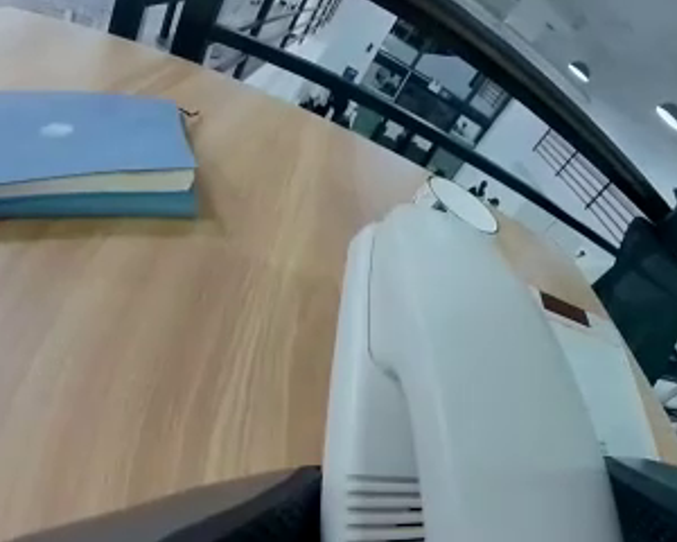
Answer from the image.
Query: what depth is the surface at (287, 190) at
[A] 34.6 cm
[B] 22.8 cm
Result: A
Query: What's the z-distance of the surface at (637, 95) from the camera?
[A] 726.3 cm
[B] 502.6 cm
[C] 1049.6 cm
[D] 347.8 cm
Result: D
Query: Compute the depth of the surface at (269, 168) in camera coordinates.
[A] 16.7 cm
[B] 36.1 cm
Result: B
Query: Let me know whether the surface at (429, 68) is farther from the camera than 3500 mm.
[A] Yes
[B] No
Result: A
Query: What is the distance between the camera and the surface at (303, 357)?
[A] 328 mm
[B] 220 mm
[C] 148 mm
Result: B
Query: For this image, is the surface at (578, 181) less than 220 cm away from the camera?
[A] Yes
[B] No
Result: B
